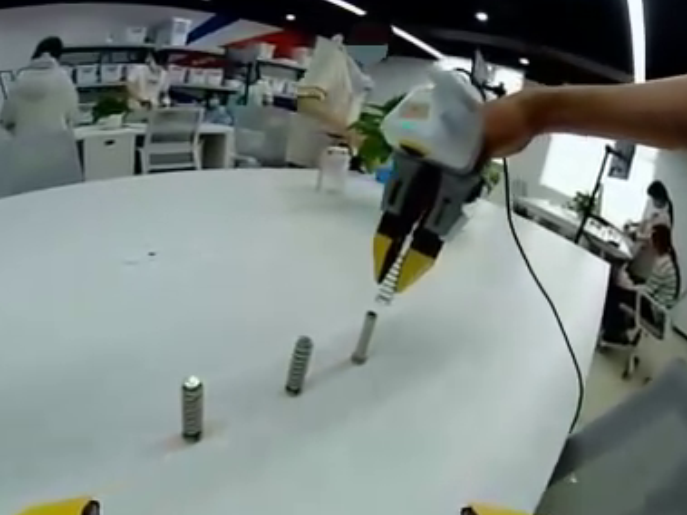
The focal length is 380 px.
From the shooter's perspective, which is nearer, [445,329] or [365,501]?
[365,501]

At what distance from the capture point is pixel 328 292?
535 mm

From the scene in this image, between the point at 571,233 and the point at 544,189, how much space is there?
2.399 metres

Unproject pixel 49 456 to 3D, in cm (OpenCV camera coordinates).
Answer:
(-21.4, 13.7, 19.0)

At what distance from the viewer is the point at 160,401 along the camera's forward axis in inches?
10.93

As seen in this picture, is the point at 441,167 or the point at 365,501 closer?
the point at 365,501

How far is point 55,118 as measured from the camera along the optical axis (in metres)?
1.726

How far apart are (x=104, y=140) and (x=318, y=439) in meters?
2.909

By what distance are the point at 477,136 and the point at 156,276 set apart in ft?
1.386

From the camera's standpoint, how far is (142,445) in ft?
0.760

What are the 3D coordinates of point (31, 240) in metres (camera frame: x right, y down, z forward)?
(-0.540, -0.061, 0.514)

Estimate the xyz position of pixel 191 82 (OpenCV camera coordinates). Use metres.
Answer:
(-2.075, -2.675, 4.910)

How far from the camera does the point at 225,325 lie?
40.6 centimetres

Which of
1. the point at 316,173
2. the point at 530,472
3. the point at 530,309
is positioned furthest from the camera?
the point at 316,173

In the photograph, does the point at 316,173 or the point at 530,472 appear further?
the point at 316,173

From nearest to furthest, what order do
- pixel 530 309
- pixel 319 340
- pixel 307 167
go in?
pixel 319 340 → pixel 530 309 → pixel 307 167

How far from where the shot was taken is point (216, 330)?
391 mm

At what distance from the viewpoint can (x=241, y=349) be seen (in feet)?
1.222

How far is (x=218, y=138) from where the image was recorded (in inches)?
122.46

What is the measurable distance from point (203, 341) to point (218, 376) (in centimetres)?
5.6

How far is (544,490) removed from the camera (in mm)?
274

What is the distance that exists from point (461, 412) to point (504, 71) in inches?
252.61

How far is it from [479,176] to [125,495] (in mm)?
371
